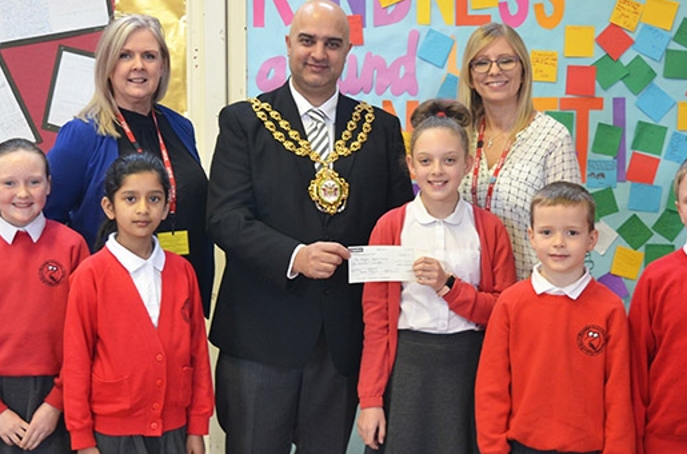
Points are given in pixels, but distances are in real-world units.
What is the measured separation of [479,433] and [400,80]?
1.67m

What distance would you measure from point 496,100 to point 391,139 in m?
0.37

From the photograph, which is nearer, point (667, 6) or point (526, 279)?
point (526, 279)

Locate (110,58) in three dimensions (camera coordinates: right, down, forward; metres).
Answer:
(-0.74, -0.53, 2.43)

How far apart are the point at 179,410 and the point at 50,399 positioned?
1.19 ft

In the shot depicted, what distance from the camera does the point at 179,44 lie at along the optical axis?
3.31 m

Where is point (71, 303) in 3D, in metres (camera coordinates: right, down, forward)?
(-0.75, 0.21, 2.14)

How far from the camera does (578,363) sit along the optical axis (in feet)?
6.60

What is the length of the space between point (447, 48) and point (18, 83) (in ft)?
6.20

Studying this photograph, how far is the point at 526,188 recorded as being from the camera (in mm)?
2351

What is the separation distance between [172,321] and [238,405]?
0.35 meters

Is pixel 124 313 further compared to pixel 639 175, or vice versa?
pixel 639 175

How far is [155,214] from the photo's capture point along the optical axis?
7.24 ft

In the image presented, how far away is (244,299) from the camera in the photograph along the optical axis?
2.35 metres

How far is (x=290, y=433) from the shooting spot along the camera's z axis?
2.38 meters

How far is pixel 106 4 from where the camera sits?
3.33m

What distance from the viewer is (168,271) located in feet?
7.38

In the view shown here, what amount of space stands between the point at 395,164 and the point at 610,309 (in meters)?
0.80

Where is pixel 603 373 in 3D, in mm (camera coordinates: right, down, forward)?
(688, 386, 2023)

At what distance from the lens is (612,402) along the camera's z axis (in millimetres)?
2007

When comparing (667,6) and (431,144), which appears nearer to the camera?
(431,144)
